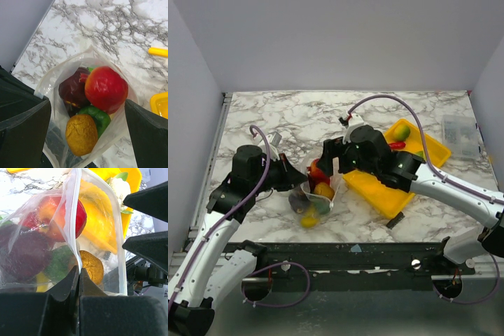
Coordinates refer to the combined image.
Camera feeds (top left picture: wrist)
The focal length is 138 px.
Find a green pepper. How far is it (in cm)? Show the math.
Location: (95, 118)
Opposite edges: (85, 106), (105, 129)
Apparent span = sqrt((105 - 85)**2 + (129 - 106)**2) = 30 px
Actual span ~ 5.4 cm
Distance = focal length * actual span / apparent span = 138 * 5.4 / 30 = 24.8 cm
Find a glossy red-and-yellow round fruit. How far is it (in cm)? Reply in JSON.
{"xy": [106, 88], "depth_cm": 20.9}
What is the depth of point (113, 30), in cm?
42.7
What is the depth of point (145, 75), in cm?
36.8
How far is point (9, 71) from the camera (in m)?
0.622
